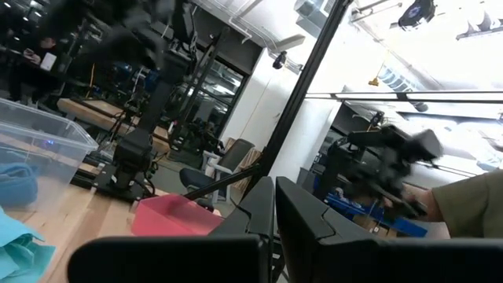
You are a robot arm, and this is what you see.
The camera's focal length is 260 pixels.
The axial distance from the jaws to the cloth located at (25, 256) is 150 mm.
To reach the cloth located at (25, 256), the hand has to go left.
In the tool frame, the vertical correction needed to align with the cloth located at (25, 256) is 184 mm down.
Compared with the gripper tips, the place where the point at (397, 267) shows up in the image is lower.
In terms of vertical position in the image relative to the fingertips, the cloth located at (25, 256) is further down.
